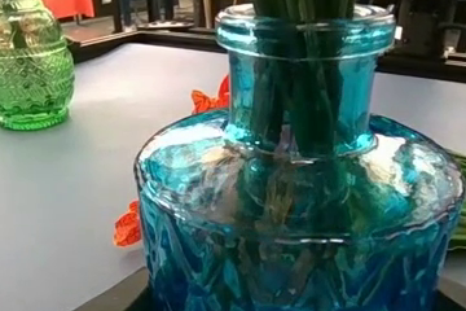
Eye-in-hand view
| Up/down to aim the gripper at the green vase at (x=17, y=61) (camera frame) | up |
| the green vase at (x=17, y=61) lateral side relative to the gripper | left |
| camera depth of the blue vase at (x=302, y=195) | 73 millimetres |
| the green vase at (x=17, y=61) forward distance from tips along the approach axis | 207 millimetres |
